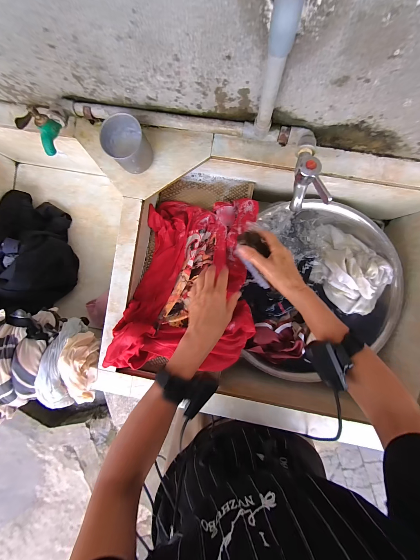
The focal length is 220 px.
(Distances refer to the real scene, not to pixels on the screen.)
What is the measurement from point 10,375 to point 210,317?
1.263ft

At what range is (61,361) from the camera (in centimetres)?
42.1

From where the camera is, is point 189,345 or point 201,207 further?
point 201,207

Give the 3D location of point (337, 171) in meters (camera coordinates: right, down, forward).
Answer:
(0.233, -0.198, 0.405)

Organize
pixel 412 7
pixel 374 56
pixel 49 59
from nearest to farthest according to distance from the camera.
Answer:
1. pixel 412 7
2. pixel 374 56
3. pixel 49 59

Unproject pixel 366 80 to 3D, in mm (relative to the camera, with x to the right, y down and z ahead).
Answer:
(183, -234, 259)

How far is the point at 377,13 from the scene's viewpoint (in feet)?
0.64

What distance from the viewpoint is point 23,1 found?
0.24 metres

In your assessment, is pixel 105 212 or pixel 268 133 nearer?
pixel 268 133

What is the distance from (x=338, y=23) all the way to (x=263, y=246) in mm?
285

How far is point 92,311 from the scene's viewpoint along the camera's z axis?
634 millimetres

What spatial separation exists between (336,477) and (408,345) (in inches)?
49.93

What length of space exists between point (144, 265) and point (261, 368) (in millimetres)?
361

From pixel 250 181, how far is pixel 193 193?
0.13m

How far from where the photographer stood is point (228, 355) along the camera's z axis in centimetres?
46.9

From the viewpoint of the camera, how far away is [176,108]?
373 mm

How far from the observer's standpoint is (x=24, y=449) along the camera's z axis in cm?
137.1

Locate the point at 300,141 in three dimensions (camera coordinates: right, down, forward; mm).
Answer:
(146, -222, 354)

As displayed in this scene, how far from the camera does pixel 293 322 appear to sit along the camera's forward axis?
51.5 centimetres

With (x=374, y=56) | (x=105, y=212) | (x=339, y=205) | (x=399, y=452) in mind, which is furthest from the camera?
(x=105, y=212)

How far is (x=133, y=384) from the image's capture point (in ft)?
1.47

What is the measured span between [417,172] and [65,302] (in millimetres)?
878

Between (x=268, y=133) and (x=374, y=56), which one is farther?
(x=268, y=133)
